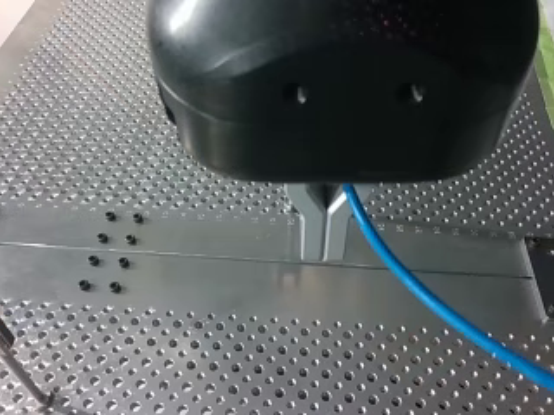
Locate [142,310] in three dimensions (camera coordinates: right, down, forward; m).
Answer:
(-0.128, 0.098, 0.501)

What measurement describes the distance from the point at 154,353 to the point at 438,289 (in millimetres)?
279

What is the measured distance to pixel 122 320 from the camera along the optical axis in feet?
1.620

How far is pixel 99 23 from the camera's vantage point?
84.7 centimetres

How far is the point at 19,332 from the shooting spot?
19.13 inches

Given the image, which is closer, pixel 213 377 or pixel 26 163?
pixel 213 377

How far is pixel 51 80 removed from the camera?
0.745 metres

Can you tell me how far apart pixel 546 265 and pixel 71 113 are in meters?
0.597

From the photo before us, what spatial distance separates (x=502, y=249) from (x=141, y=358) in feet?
1.250

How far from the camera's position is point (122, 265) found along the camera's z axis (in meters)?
0.533

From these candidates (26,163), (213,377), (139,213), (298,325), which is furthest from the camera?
(26,163)

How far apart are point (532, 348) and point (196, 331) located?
30.9 centimetres

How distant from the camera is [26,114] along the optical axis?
694mm

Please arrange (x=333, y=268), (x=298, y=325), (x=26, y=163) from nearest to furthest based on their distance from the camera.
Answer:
(x=298, y=325) < (x=333, y=268) < (x=26, y=163)

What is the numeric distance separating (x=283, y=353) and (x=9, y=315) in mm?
261

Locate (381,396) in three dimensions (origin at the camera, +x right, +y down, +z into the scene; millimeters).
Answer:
(90, 162, 446)

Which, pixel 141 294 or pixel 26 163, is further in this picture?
pixel 26 163

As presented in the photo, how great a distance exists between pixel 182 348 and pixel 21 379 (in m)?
0.131

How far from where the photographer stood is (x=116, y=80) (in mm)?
747

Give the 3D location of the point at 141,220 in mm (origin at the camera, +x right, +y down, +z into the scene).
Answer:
(-148, 14, 577)

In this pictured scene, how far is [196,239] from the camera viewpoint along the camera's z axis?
56.0cm

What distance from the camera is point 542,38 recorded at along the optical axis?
83.4 centimetres

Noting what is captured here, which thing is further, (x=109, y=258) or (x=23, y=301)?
(x=109, y=258)
